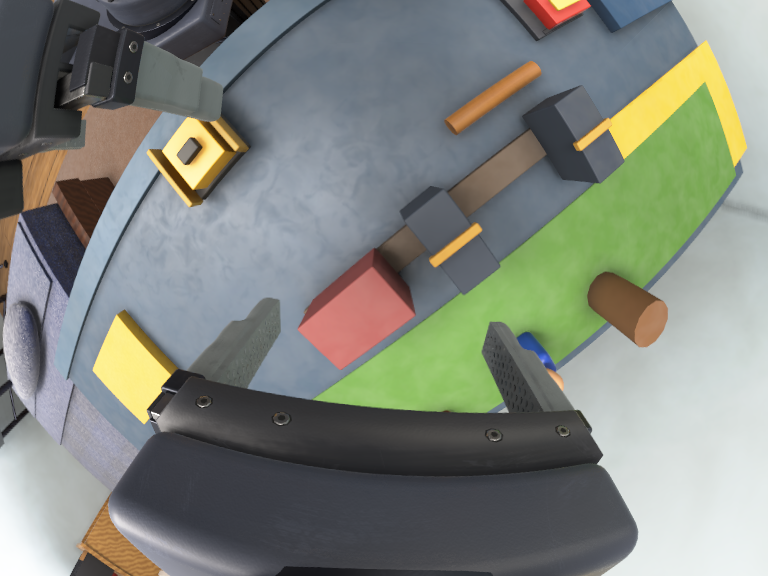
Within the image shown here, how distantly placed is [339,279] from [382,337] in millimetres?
95

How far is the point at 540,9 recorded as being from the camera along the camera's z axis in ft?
0.829

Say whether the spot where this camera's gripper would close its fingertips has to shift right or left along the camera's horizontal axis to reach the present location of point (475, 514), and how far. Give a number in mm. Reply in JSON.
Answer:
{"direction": "right", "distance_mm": 17}

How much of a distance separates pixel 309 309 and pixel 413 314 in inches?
5.01

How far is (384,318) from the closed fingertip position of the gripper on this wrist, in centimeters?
16.2

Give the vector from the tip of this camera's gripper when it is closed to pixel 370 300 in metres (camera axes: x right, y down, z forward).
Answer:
(-0.014, -0.008, 0.154)

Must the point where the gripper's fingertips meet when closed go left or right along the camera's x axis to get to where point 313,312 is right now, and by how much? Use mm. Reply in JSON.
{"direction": "left", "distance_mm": 77}

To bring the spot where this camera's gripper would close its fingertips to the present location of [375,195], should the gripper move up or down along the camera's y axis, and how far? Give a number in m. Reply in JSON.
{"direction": "up", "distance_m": 0.135}

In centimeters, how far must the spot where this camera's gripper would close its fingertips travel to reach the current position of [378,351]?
30.0

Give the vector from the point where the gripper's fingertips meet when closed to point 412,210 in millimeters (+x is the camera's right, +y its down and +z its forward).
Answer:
(28, -97, 138)

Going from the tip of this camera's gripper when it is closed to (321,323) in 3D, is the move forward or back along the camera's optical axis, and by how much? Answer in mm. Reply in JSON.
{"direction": "forward", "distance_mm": 164}

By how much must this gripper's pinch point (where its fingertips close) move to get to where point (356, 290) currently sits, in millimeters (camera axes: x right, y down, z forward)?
(-28, -18, 151)

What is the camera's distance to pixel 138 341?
0.425 meters

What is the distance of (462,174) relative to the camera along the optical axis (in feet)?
1.203

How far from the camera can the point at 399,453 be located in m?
0.060

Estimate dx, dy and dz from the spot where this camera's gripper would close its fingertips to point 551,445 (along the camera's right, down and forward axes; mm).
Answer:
(41, 18, -100)

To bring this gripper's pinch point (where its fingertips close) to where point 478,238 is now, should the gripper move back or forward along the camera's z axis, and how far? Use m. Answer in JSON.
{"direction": "forward", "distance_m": 0.132}

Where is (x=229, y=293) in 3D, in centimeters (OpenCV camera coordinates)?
(-22.6, 0.8, 42.1)

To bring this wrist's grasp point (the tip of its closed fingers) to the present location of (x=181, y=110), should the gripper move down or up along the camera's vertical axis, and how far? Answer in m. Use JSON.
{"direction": "up", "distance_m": 0.096}

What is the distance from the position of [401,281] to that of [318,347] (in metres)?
0.126
